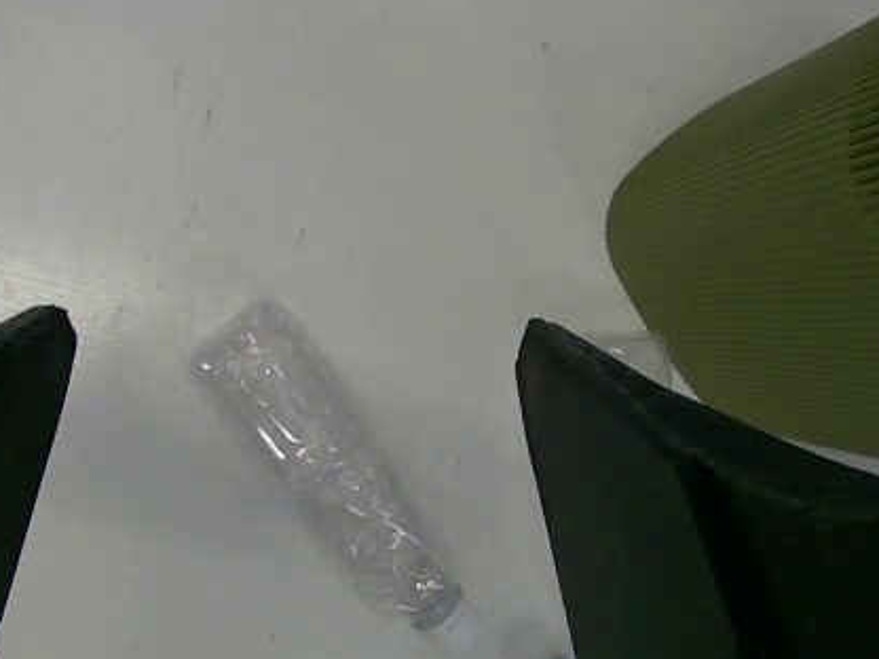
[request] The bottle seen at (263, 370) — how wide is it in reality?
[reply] approximately 5.5 cm
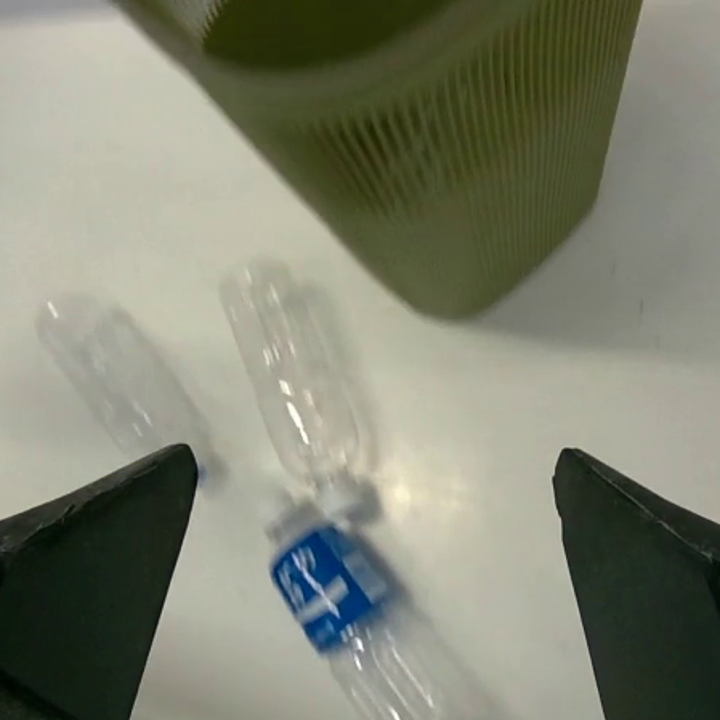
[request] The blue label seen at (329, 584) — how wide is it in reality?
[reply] approximately 6.3 cm
